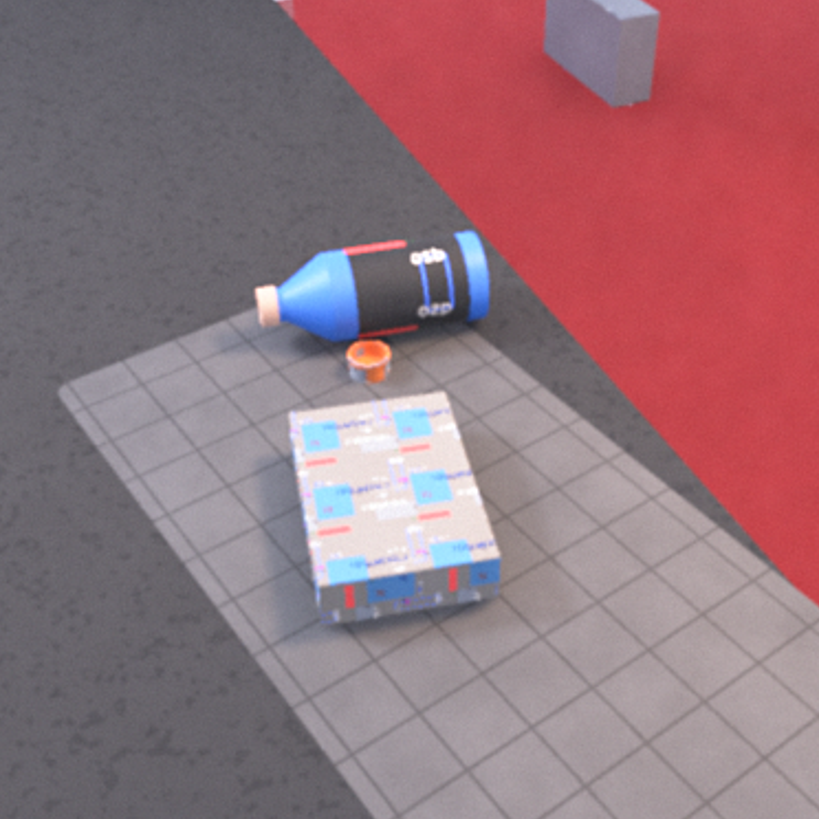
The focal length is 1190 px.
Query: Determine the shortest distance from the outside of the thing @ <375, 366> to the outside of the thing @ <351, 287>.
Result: 0.3 inches.
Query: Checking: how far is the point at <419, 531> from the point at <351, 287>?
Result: 9.3 inches.
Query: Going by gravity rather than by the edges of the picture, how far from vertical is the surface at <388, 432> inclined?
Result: 90°.
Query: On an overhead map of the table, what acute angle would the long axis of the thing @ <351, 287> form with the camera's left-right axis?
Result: 14°.
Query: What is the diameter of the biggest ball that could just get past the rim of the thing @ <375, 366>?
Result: 1.1 inches.
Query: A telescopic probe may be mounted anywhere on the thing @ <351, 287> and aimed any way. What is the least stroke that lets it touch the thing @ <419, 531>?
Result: 3.8 inches.
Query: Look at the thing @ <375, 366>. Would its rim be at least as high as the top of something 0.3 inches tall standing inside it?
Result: Yes.
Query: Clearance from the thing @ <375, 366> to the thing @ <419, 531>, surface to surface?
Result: 2.5 inches.
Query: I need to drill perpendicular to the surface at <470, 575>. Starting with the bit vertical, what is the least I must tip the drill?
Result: 90°.
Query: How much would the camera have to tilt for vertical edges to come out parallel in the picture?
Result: 41°.
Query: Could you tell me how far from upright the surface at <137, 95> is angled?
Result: 90°.
